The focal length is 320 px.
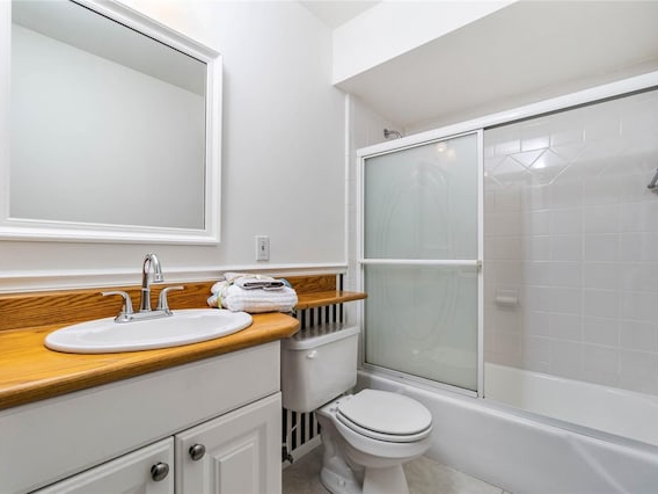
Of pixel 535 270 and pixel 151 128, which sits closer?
pixel 151 128

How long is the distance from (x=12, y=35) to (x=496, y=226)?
2539 millimetres

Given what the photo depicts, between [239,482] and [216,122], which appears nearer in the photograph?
[239,482]

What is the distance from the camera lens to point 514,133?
2201mm

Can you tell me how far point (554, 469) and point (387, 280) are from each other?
115 cm

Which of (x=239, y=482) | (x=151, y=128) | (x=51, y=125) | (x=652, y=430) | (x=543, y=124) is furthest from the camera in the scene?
(x=543, y=124)

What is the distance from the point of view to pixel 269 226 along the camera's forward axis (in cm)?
163

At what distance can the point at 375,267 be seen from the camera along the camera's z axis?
81.4 inches

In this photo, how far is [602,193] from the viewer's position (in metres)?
1.90

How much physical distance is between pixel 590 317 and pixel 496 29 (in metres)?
1.72

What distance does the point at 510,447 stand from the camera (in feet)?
4.68

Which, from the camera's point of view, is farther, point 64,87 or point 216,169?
point 216,169

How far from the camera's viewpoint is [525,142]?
2.16 metres

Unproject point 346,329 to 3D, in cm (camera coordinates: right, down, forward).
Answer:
(9, 41, 157)

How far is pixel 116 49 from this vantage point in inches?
46.6

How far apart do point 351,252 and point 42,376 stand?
1.64 metres

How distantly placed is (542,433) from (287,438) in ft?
3.81

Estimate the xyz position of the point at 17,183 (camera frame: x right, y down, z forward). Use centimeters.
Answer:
(-93, -19, 99)

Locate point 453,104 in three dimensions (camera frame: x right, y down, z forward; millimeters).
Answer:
(895, -1016, 2283)

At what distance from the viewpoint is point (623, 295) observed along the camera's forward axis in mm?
1826

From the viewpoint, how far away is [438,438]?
1.63 m

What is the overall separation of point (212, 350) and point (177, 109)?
3.41 feet

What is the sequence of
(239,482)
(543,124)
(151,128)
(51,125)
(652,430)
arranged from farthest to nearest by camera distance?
(543,124) > (652,430) > (151,128) > (51,125) > (239,482)
